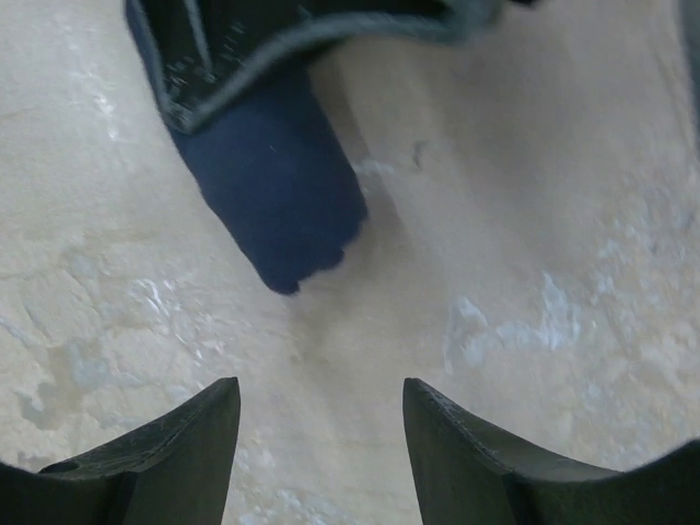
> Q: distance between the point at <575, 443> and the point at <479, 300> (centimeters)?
Approximately 7.6 centimetres.
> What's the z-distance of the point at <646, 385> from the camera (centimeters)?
Approximately 20.5 centimetres.
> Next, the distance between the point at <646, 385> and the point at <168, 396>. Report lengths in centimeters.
roughly 20.5 centimetres
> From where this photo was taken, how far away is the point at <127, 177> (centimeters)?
I'd estimate 19.6 centimetres.
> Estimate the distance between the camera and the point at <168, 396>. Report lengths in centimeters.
20.4 centimetres, roughly.
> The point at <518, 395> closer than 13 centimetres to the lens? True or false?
False.
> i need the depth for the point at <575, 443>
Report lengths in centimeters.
Somewhere near 20.6 centimetres.
